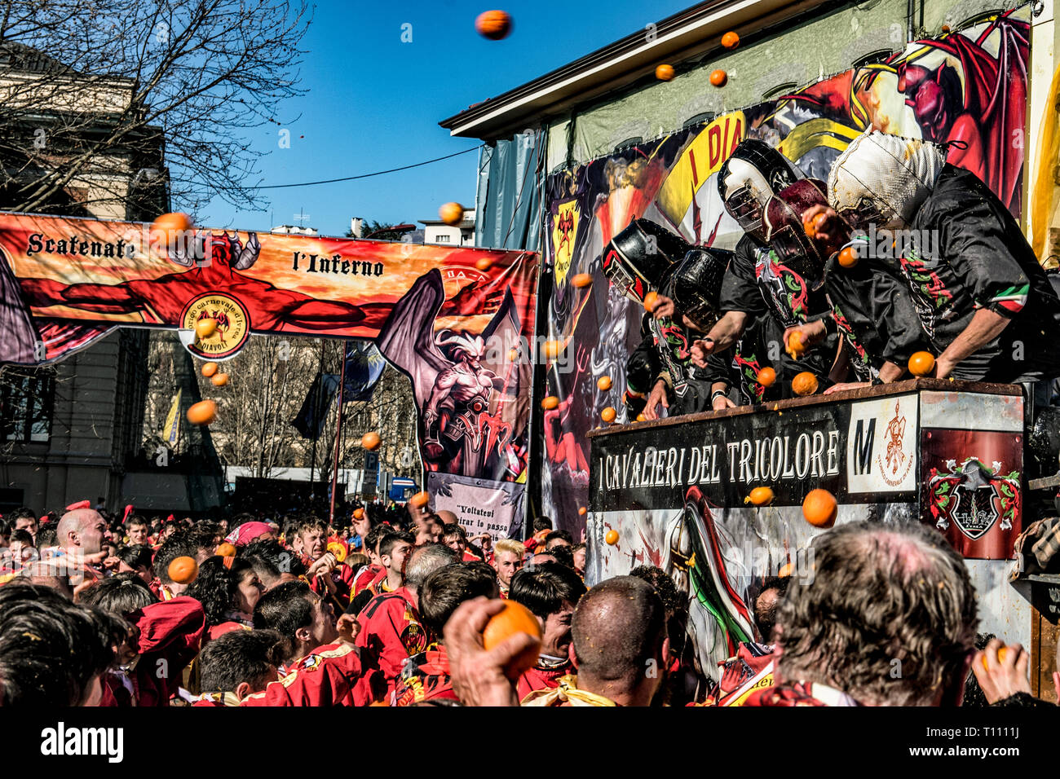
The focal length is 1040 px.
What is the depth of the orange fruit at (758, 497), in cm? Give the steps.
Edges: (746, 497), (774, 497)
Actual size ≈ 13.8 cm
Size in the image = 774 − 746 = 28 px
Distance = focal length × actual size / size in the image = 1040 × 13.8 / 28 = 512.6 cm
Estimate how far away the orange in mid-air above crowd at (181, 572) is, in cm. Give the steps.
Edges: (167, 570), (198, 570)
Actual size ≈ 20.7 cm
Size in the image = 198 − 167 = 31 px
Distance = focal length × actual size / size in the image = 1040 × 20.7 / 31 = 694.5 cm
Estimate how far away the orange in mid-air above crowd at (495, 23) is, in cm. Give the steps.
Edges: (474, 25), (512, 25)
Actual size ≈ 35.6 cm
Size in the image = 512 − 474 = 38 px
Distance = focal length × actual size / size in the image = 1040 × 35.6 / 38 = 974.3 cm
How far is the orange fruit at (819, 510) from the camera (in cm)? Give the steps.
Edges: (819, 488), (819, 527)
Actual size ≈ 17.7 cm
Size in the image = 527 − 488 = 39 px
Distance = focal length × actual size / size in the image = 1040 × 17.7 / 39 = 472.0 cm
